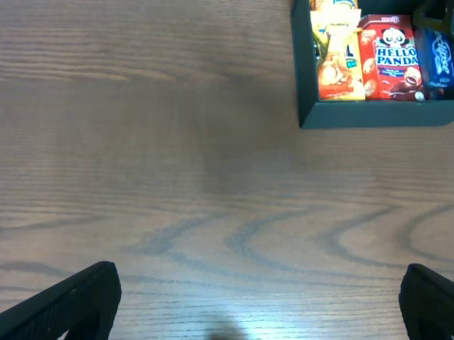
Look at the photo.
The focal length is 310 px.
The lateral correction needed for the yellow packet at column 336, row 29 is to the right.
In the gripper's camera frame, the direction toward the yellow packet at column 336, row 29 is up.
Counting only the direction the gripper points, the yellow packet at column 336, row 29 is ahead of the jaw tips by 332 millimeters.
